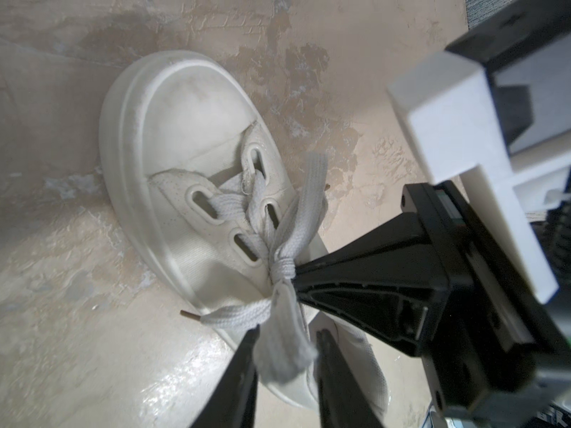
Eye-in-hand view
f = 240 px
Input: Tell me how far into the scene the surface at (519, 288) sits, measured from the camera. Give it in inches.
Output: Depth: 3.6 inches.
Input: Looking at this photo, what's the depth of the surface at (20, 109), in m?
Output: That's 0.118 meters.
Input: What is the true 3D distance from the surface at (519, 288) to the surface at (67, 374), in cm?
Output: Straight line: 21.9 centimeters.
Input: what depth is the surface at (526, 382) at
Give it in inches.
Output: Close to 3.1 inches.
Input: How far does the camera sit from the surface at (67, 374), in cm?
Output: Its depth is about 13.3 centimeters.
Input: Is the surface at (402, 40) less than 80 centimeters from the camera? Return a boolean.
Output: True
